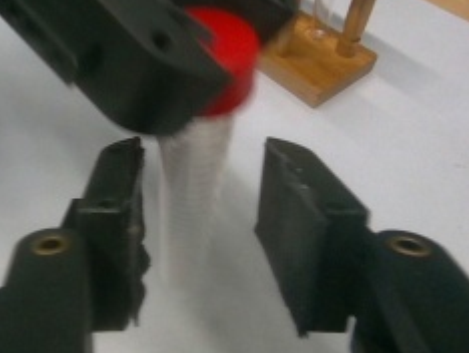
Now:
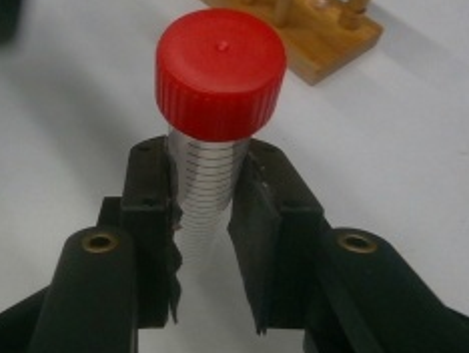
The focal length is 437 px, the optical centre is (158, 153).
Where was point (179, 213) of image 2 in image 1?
moved
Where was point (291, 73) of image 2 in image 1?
[294, 96]
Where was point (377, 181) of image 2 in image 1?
[379, 192]
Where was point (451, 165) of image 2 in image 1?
[447, 176]
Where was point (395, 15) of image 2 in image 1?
[389, 43]
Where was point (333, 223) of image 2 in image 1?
hidden
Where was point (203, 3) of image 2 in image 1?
hidden
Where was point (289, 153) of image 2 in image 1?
hidden
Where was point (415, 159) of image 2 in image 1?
[413, 172]
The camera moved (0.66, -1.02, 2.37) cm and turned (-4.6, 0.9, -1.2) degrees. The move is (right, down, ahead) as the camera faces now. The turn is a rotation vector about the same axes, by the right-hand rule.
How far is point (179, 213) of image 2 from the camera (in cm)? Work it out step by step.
Same point in image 1: it moved, so can't triangulate
Depth: about 9.9 cm
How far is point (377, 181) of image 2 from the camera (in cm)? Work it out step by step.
Same point in image 1: (379, 192)
Lens distortion: small
Corrected for the turn = (379, 192) rotated by (4.6, -0.9, 1.2) degrees = (369, 161)
Parallax in y = 161 - 181 = -20 px
Pixels from centre = 161 - 153 = 8 px
Depth = (focal length * move down - pixels from centre * move ahead) / parallax = (437 * (-1.02) - 8 * 2.37) / (-20) = (-445.74 - 18.96) / (-20) = -464.7 / (-20) = 23.2 cm
